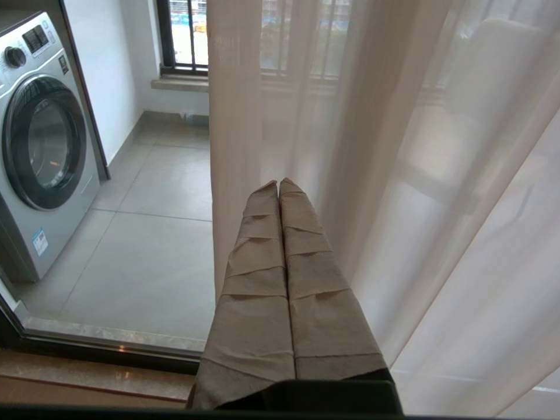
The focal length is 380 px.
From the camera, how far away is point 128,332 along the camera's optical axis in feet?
3.977

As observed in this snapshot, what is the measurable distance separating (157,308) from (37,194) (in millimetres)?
563

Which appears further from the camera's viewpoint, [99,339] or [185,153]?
[185,153]

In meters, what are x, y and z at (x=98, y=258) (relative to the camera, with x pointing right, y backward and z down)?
(-0.715, -1.425, 0.193)

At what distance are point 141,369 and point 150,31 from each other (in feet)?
5.213

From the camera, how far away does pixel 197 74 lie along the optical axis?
206.9 cm

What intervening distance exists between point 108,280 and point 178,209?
0.436m

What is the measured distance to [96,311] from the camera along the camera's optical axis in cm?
127.3

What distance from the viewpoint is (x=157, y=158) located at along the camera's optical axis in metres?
1.874

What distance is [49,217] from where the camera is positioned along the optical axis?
1.279m

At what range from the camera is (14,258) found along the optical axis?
3.898 feet

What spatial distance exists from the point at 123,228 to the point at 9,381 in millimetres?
674

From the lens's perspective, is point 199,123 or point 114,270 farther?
point 199,123

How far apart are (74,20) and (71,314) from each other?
109.9cm

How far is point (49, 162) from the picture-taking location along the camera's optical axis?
1.249 m

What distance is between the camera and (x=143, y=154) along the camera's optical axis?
1.884m

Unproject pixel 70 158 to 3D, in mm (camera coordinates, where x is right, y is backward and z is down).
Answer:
(-798, -1370, -196)

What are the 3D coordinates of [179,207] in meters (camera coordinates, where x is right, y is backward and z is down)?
(-0.448, -1.648, -0.005)

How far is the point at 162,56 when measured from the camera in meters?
2.002

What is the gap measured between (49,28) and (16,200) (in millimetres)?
604

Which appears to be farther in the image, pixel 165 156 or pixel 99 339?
pixel 165 156
